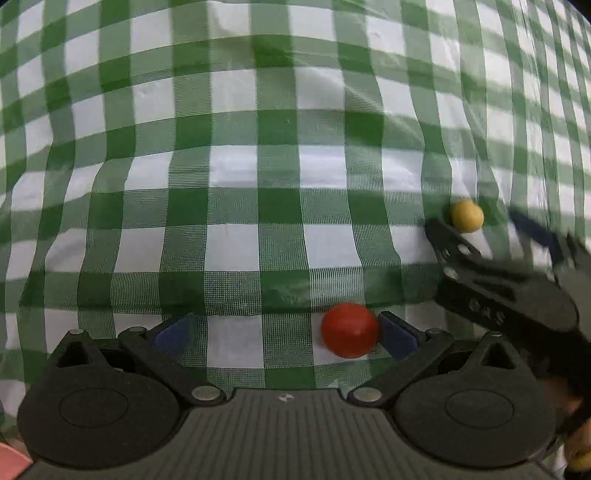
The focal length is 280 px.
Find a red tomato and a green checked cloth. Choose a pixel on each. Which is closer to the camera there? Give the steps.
Red tomato: at (349, 329), depth ≈ 13.6 cm
Green checked cloth: at (249, 167), depth ≈ 18.1 cm
Depths: 13.6 < 18.1
Answer: red tomato
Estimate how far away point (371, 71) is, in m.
0.169
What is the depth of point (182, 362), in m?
0.139
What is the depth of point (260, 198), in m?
0.178
